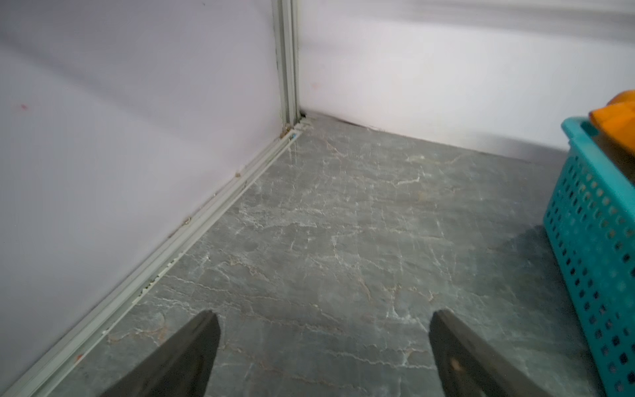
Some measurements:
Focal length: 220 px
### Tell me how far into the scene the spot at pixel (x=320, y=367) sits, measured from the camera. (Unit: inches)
Looking through the camera, the spot at pixel (x=320, y=367) is about 6.3 in away.

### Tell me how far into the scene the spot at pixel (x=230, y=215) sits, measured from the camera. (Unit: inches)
Looking through the camera, the spot at pixel (x=230, y=215) is about 10.6 in away.

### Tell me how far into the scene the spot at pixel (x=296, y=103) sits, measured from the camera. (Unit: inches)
Looking through the camera, the spot at pixel (x=296, y=103) is about 18.6 in away.

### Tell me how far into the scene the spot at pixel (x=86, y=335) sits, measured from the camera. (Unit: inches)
Looking through the camera, the spot at pixel (x=86, y=335) is about 7.3 in away.

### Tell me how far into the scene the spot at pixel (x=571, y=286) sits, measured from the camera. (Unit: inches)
Looking through the camera, the spot at pixel (x=571, y=286) is about 7.7 in away.

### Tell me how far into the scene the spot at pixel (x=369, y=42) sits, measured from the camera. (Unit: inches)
Looking through the camera, the spot at pixel (x=369, y=42) is about 14.7 in away.

